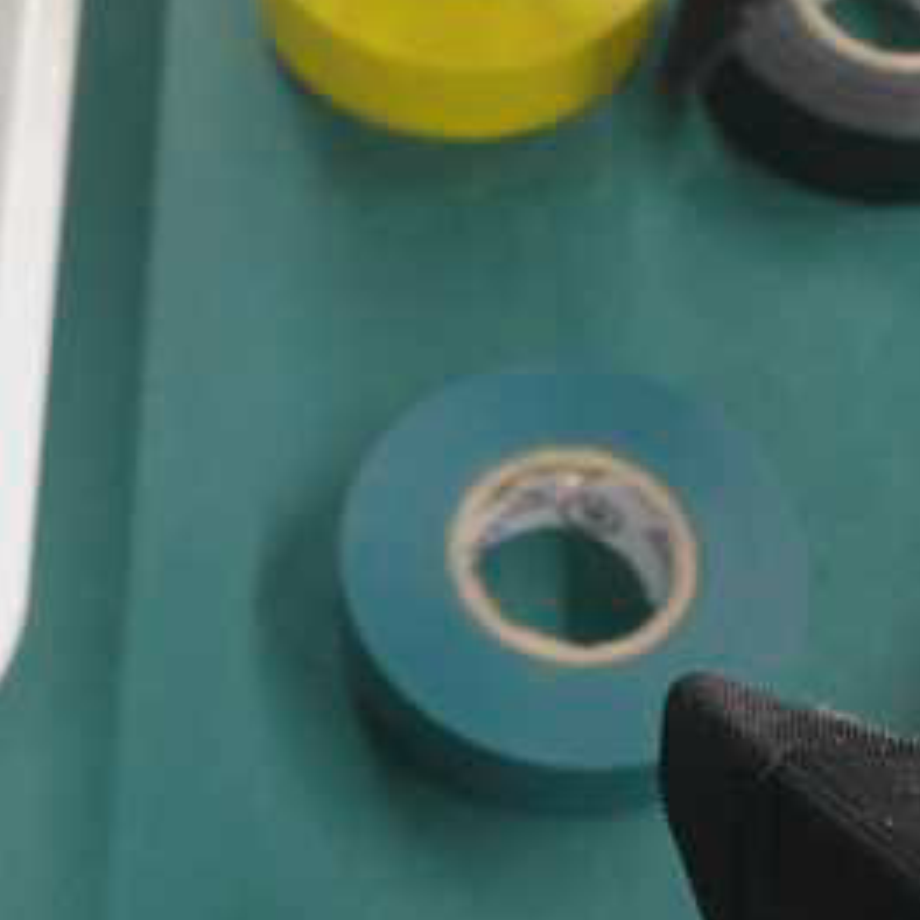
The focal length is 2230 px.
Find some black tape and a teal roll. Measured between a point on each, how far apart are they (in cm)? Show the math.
Black tape: pixel (848, 127), depth ≈ 37.5 cm
Teal roll: pixel (536, 722), depth ≈ 32.1 cm
Offset across the image ≈ 11.5 cm
Depth offset = 37.5 - 32.1 = 5.4 cm
Total distance = sqrt(offset across the image^2 + depth offset^2) = sqrt(11.5^2 + 5.4^2) = 12.7 cm
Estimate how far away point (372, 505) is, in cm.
33.8
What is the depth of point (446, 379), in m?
0.371
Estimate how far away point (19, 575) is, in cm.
30.6
